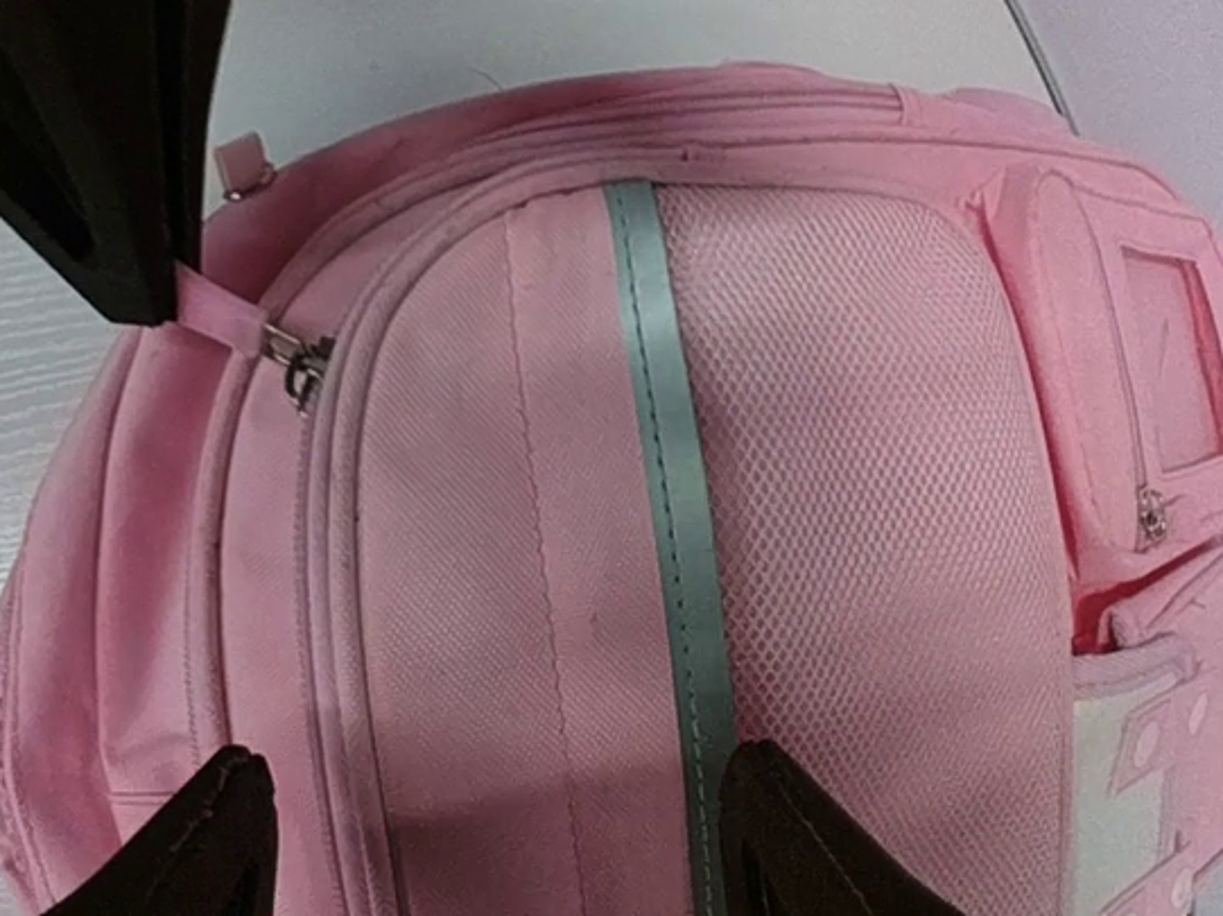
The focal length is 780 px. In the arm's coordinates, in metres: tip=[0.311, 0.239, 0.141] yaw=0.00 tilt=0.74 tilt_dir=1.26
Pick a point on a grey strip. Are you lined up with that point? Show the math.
Grey strip: pixel (649, 320)
Where the gripper would land if lowered vertically: (484, 748)
Gap right in the image ≈ 0.029 m
Gap up in the image ≈ 0.070 m
Image right, in the arm's axes = (cos(yaw), sin(yaw)) = (cos(0.00), sin(0.00)) = (1.000, 0.000)
Image up, in the arm's axes = (-sin(yaw), cos(yaw)) = (0.000, 1.000)
Move = gap right × image right + gap up × image up = 0.029 × (1.000, 0.000) + 0.070 × (0.000, 1.000) = (0.029, 0.070) m
New position = tip + move = (0.311, 0.239) + (0.029, 0.070) = (0.340, 0.309) m
Length of the move = √(0.029² + 0.070²) = 0.076 m
Lined up (within 0.02 m)? 0.076 ≥ 0.02, so no
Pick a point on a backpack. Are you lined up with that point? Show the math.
Backpack: pixel (584, 435)
Where the gripper would land if lowered vertically: (484, 748)
Gap right in the image ≈ 0.017 m
Gap up in the image ≈ 0.050 m
Image right, in the arm's axes = (cos(yaw), sin(yaw)) = (cos(0.00), sin(0.00)) = (1.000, 0.000)
Image up, in the arm's axes = (-sin(yaw), cos(yaw)) = (0.000, 1.000)
Move = gap right × image right + gap up × image up = 0.017 × (1.000, 0.000) + 0.050 × (0.000, 1.000) = (0.017, 0.050) m
New position = tip + move = (0.311, 0.239) + (0.017, 0.050) = (0.328, 0.289) m
Length of the move = √(0.017² + 0.050²) = 0.053 m
Lined up (within 0.02 m)? 0.053 ≥ 0.02, so no
